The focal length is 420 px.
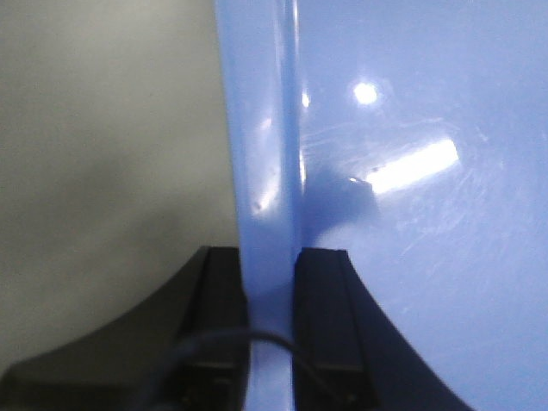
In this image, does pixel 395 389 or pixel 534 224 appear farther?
pixel 534 224

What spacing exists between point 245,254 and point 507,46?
0.364 feet

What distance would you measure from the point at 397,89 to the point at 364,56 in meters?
0.015

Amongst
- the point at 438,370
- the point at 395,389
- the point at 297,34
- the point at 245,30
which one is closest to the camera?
the point at 395,389

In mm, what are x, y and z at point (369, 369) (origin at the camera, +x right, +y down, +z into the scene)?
(15, 25, 68)

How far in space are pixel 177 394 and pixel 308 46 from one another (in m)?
0.110

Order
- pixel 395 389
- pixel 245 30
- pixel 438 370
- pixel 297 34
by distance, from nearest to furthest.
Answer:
1. pixel 395 389
2. pixel 245 30
3. pixel 297 34
4. pixel 438 370

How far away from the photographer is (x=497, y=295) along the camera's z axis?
157 mm

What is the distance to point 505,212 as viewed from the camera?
0.151m

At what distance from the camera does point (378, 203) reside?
150 millimetres

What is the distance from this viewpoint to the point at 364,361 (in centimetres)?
7.0

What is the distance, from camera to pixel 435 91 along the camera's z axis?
0.140 meters

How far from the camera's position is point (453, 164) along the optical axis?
0.146m

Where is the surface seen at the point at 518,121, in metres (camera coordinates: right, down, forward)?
(0.081, -0.028, 0.144)

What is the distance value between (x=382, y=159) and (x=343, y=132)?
0.055 ft

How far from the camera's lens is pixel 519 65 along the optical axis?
0.460ft

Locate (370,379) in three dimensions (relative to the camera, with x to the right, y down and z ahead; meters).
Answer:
(0.014, 0.026, 0.066)

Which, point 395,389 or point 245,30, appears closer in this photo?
point 395,389

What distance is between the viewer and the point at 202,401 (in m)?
0.075

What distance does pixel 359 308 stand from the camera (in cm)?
8.6

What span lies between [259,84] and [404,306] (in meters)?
0.110

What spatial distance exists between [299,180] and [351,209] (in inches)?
0.82

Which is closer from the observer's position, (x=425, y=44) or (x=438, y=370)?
(x=425, y=44)
